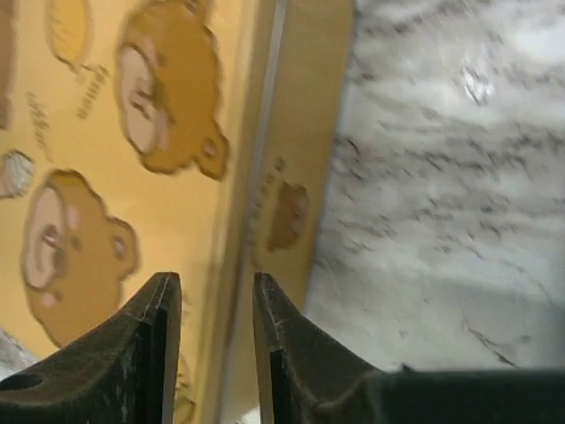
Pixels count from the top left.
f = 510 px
Which is the far one, the spot at pixel (222, 238) or the spot at pixel (9, 151)?
=> Of the two, the spot at pixel (222, 238) and the spot at pixel (9, 151), the farther is the spot at pixel (9, 151).
Camera-wise, the spot at pixel (349, 51) or the spot at pixel (564, 176), which is closer?
=> Comparing how far the spot at pixel (349, 51) and the spot at pixel (564, 176) are from the camera, the nearer is the spot at pixel (564, 176).
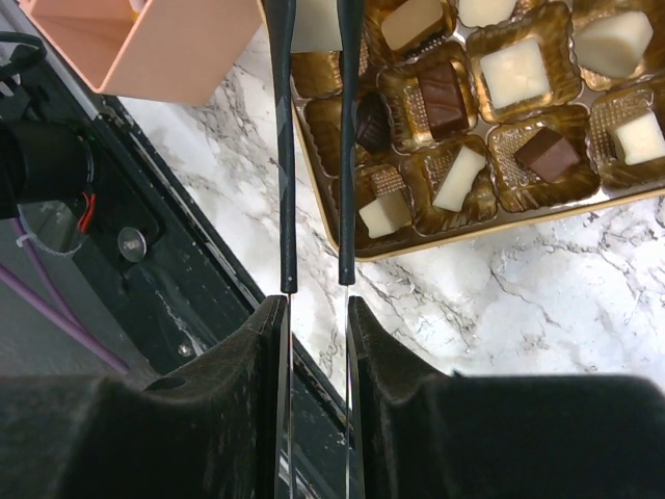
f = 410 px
Which is the far one, the spot at pixel (291, 27) or the spot at pixel (431, 175)?
=> Of the two, the spot at pixel (291, 27) and the spot at pixel (431, 175), the farther is the spot at pixel (431, 175).
Camera-wise, the spot at pixel (196, 86) or the spot at pixel (360, 336), which is closer?
=> Comparing how far the spot at pixel (196, 86) and the spot at pixel (360, 336) are from the camera, the nearer is the spot at pixel (360, 336).
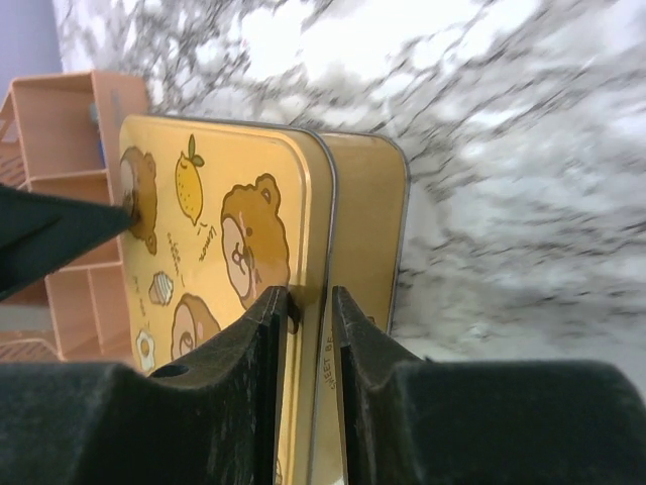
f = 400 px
Which is the far one, the spot at pixel (144, 278) or the spot at pixel (460, 107)?
=> Of the two, the spot at pixel (144, 278) and the spot at pixel (460, 107), the farther is the spot at pixel (144, 278).
Camera-wise, the spot at pixel (200, 291) or the spot at pixel (375, 268), which is closer?
=> Comparing how far the spot at pixel (200, 291) and the spot at pixel (375, 268) are from the camera, the nearer is the spot at pixel (375, 268).
